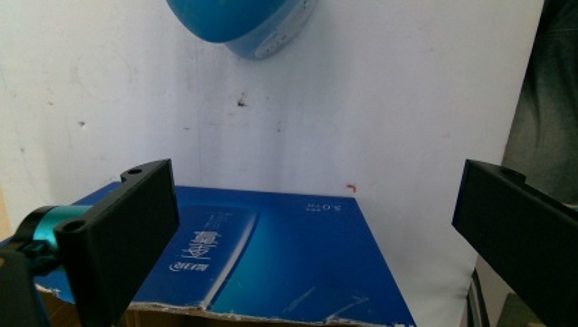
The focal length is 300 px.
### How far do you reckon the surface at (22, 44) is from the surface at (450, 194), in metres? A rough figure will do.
0.42 metres

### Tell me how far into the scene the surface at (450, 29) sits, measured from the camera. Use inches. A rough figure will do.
10 inches

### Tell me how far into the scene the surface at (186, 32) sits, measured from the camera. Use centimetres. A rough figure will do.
26 centimetres

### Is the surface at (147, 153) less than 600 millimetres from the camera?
yes

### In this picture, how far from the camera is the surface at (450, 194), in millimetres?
293 millimetres

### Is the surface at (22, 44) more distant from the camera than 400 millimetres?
no

